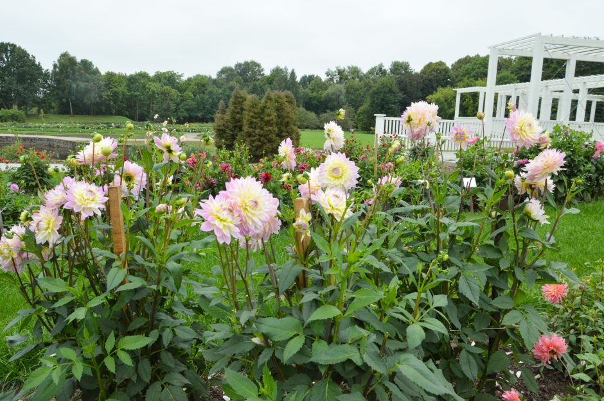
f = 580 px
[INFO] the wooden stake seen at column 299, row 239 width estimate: 0.05 meters.
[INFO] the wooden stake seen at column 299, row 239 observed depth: 1.95 meters.
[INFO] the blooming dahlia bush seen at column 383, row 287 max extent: 1.24 meters.
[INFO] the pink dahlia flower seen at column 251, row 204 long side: 0.17 meters.
